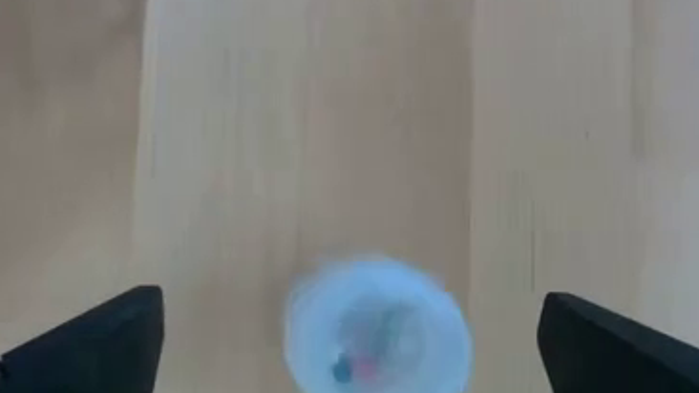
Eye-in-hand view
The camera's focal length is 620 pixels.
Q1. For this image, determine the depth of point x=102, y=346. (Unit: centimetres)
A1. 7.9 centimetres.

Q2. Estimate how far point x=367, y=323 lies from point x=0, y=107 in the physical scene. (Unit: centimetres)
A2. 12.1 centimetres.

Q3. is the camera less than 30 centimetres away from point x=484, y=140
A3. Yes.

